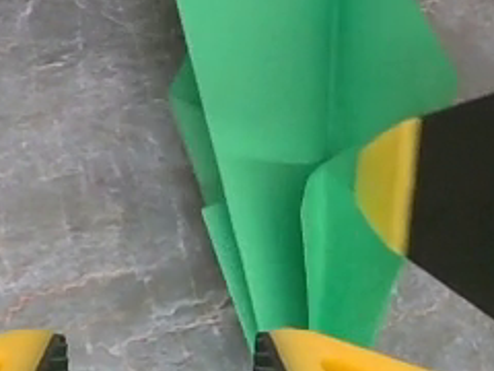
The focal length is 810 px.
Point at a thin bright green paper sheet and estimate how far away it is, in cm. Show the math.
Pixel: (313, 46)
Edge pixels: (181, 125), (452, 91)
Size in pixels = √((452 - 181)² + (125 - 91)²) = 273 px
Real size ≈ 8.5 cm
Depth = focal length × real size / size in pixels = 810 × 8.5 / 273 = 25.2 cm
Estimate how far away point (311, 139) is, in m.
0.258
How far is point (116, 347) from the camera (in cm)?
24.5
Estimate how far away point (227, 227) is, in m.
0.256
